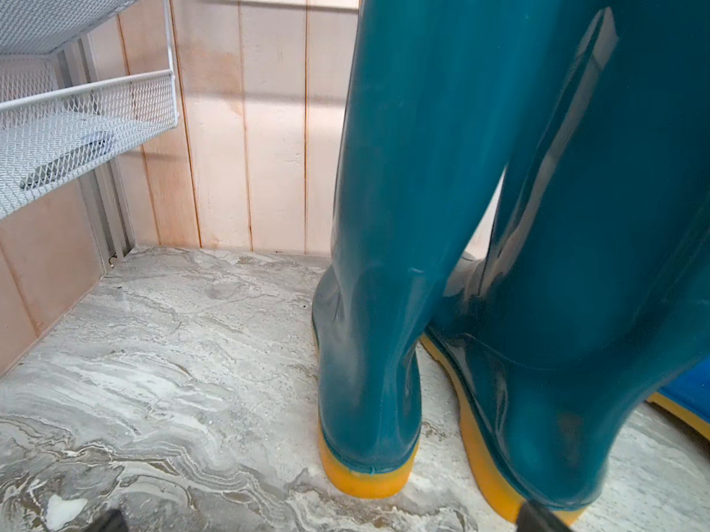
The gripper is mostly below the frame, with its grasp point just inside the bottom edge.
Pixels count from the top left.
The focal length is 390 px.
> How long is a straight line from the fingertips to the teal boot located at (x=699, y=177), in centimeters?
That's about 13.9 centimeters.
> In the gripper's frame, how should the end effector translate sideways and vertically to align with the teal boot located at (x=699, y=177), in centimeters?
You'd move 11.0 centimeters to the right and 6.6 centimeters up.
